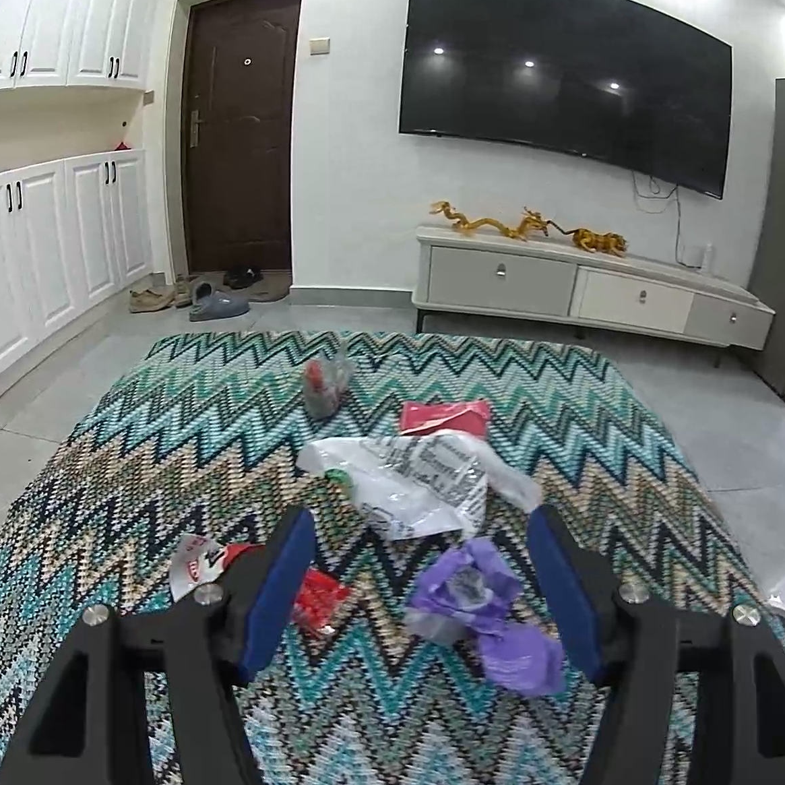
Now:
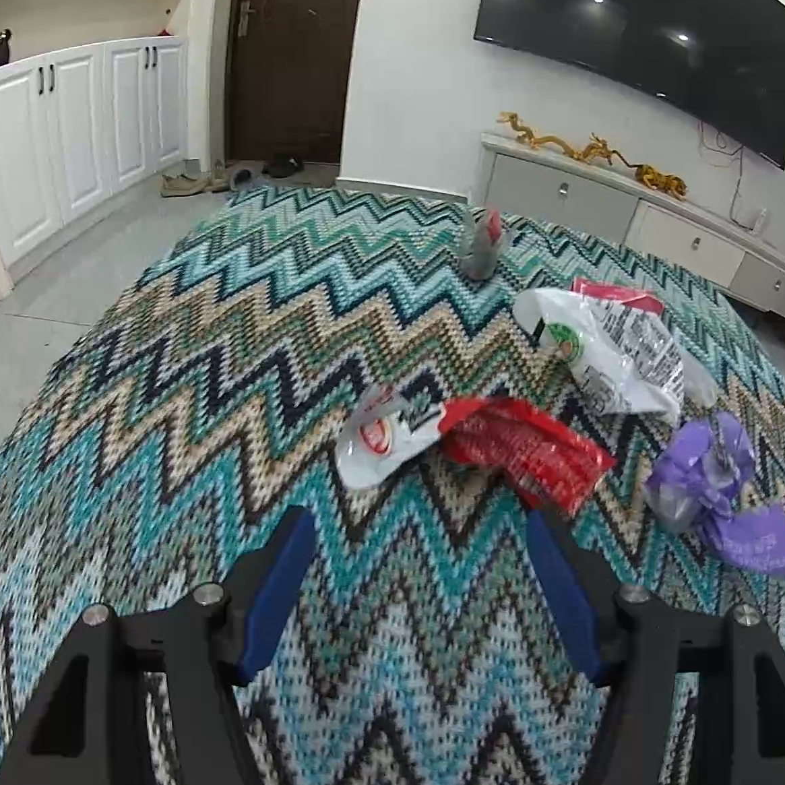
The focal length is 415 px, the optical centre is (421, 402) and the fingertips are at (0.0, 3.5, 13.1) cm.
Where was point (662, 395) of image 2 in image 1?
[455, 514]
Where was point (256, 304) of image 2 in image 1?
[185, 464]
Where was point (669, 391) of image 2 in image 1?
[464, 510]
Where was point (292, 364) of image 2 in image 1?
[205, 518]
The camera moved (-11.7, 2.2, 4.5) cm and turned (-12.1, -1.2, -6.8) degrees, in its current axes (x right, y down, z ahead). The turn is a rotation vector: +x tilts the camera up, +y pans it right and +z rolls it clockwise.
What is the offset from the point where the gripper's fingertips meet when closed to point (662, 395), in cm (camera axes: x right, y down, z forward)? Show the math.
In image 1: (455, 514)
Lens distortion: too large to triangulate
Depth by eye ≈ 21.0 cm
Right of the camera ≈ 13.9 cm
Down from the camera ≈ -0.4 cm
Offset = (right, down, depth) - fingertips = (13.9, -0.4, 21.0) - (0.0, 3.5, 13.1) = (13.9, -3.9, 7.9) cm
Is that point where the fingertips would close? no
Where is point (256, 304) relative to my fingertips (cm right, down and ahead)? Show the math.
In image 1: (185, 464)
Lens distortion: too large to triangulate
Depth by eye ≈ 24.6 cm
Right of the camera ≈ -10.6 cm
Down from the camera ≈ -6.3 cm
Offset = (right, down, depth) - fingertips = (-10.6, -6.3, 24.6) - (0.0, 3.5, 13.1) = (-10.6, -9.8, 11.5) cm
Is that point where the fingertips would close? no
